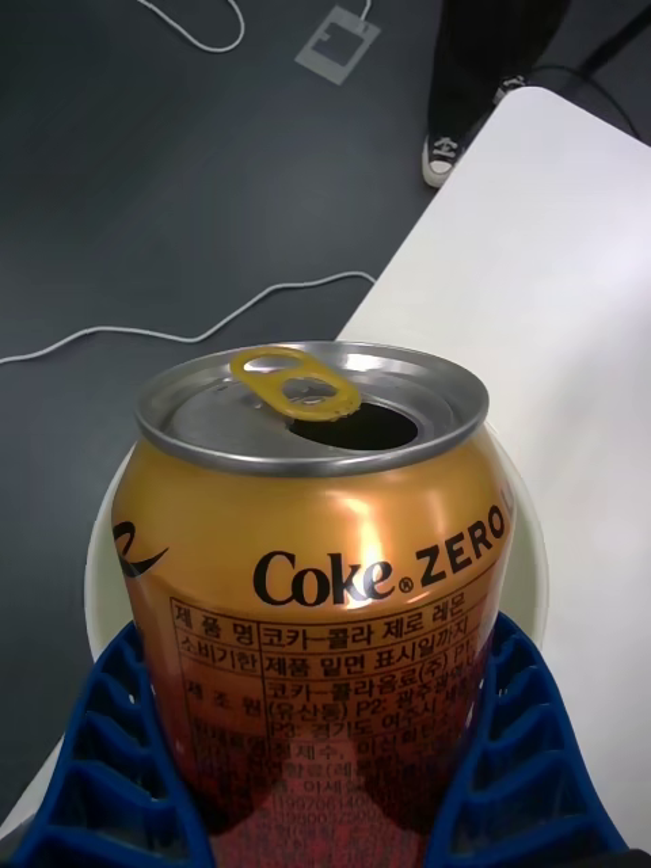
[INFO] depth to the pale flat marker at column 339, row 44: 152 cm
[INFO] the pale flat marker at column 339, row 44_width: 16 cm
